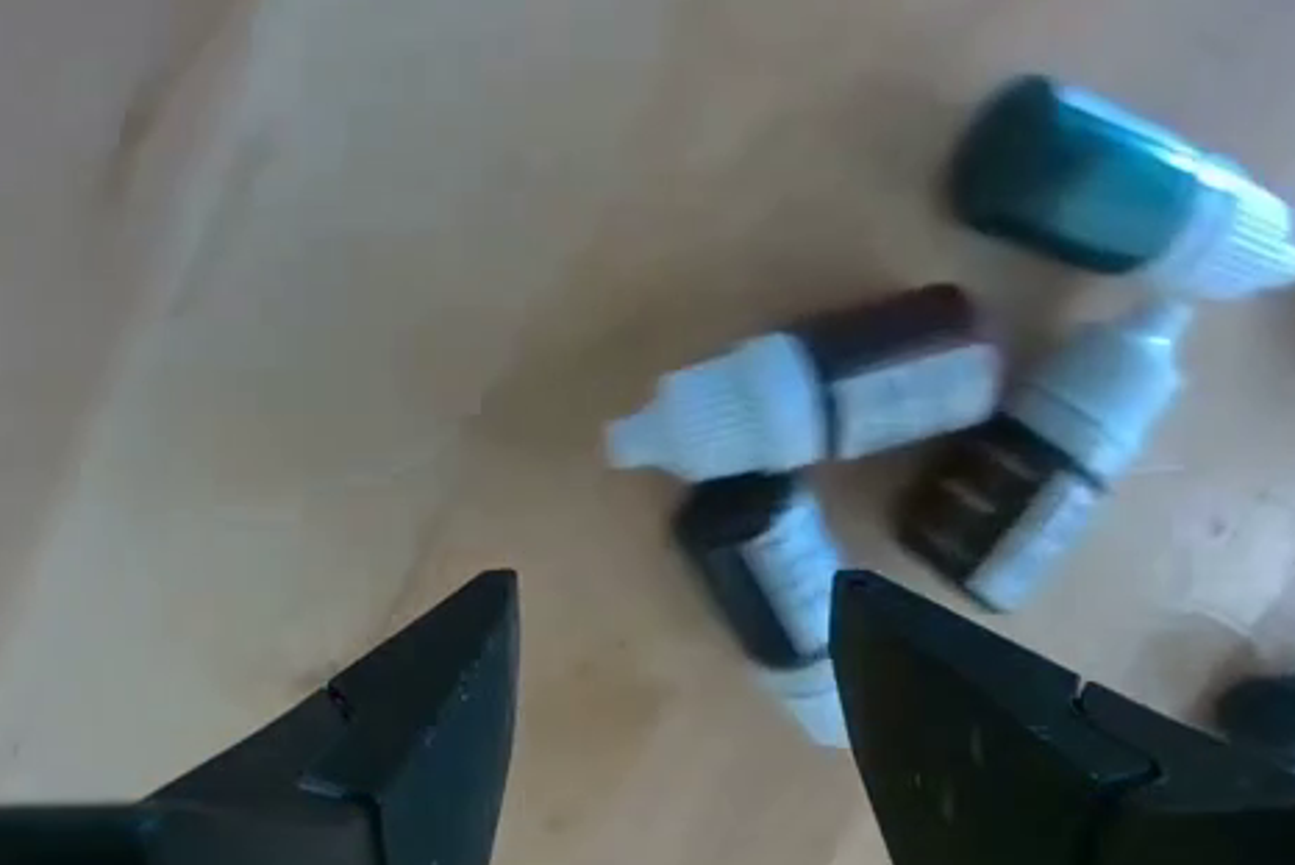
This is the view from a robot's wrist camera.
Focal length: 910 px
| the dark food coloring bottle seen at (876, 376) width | 17 mm. |
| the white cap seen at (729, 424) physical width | 14 mm. |
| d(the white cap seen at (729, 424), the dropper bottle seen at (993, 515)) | 40 mm. |
